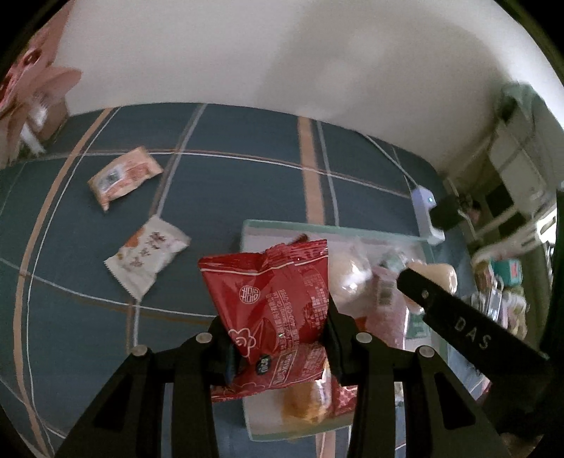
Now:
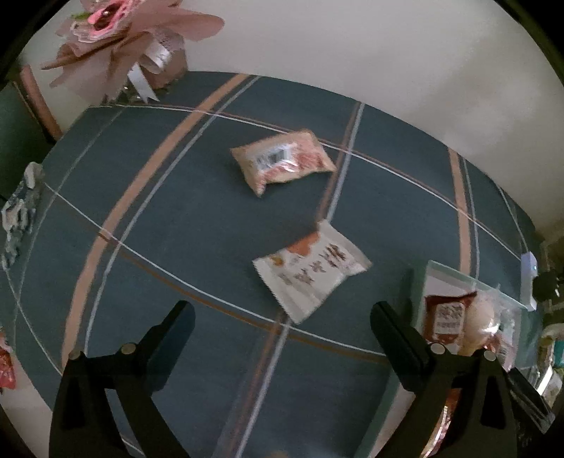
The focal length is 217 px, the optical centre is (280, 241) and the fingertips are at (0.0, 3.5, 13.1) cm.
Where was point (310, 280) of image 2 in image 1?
[141, 264]
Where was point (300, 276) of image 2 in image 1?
[134, 263]
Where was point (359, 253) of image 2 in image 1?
[179, 233]
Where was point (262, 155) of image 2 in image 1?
[102, 179]
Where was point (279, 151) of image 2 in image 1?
[114, 172]
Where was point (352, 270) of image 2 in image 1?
[173, 248]
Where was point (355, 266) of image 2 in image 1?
[175, 244]
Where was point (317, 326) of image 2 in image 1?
[160, 301]
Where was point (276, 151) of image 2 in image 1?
[112, 172]
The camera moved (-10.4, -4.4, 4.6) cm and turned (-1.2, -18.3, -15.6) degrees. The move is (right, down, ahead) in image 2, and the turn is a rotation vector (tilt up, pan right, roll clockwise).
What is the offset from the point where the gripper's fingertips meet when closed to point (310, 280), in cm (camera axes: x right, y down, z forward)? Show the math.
Same point in image 1: (141, 264)
Lens distortion: too large to triangulate
Estimated depth: about 18.2 cm
Right of the camera = (x - centre x) * depth / focal length = (310 - 280) * 18.2 / 217 = 2.5 cm
Down from the camera = (y - centre y) * depth / focal length = (280 - 241) * 18.2 / 217 = 3.3 cm
From the fingertips = (right, down, depth) - fingertips = (2.5, 3.3, 18.2) - (0.0, 3.5, 13.1) = (2.5, -0.2, 5.1) cm
Between the fingers? no
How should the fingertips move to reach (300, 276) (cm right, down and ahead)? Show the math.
Same point in image 1: (134, 263)
Lens distortion: too large to triangulate
Estimated depth: about 18.4 cm
Right of the camera = (x - centre x) * depth / focal length = (300 - 280) * 18.4 / 217 = 1.7 cm
Down from the camera = (y - centre y) * depth / focal length = (276 - 241) * 18.4 / 217 = 3.0 cm
From the fingertips = (right, down, depth) - fingertips = (1.7, 3.0, 18.4) - (0.0, 3.5, 13.1) = (1.7, -0.5, 5.3) cm
Between the fingers? no
